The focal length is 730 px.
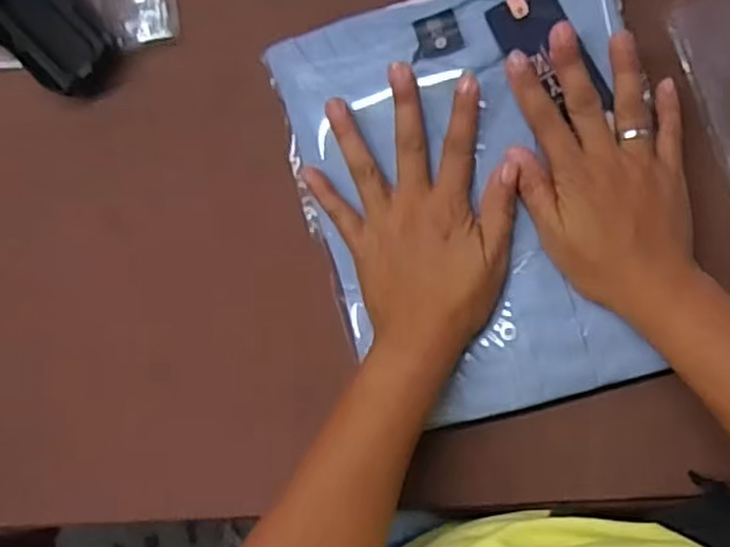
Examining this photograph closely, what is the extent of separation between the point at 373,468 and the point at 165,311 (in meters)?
0.206

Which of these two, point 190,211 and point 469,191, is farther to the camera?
point 190,211

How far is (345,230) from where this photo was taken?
442 millimetres

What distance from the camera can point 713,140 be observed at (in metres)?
0.445

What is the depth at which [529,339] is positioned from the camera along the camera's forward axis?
430 mm

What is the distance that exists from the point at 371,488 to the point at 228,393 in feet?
0.645

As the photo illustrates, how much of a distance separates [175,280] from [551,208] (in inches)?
10.12

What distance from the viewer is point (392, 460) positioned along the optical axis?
0.379 metres

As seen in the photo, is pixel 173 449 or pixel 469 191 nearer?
pixel 469 191

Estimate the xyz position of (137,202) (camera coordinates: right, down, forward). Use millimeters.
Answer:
(-152, -46, 508)

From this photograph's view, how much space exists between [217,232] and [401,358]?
18.9cm

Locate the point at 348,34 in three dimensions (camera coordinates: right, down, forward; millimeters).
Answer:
(-8, -145, 455)

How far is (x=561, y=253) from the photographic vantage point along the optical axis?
41.4cm

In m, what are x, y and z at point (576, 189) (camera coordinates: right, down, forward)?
(0.122, -0.047, 0.412)

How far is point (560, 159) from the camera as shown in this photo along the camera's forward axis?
0.418 meters

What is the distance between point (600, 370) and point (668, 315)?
55 mm

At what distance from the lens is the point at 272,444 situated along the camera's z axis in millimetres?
557

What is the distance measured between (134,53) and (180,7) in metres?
0.044

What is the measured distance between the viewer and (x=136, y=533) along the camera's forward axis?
1431 millimetres

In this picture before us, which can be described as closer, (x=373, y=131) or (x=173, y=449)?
(x=373, y=131)

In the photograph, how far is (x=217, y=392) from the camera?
0.530m
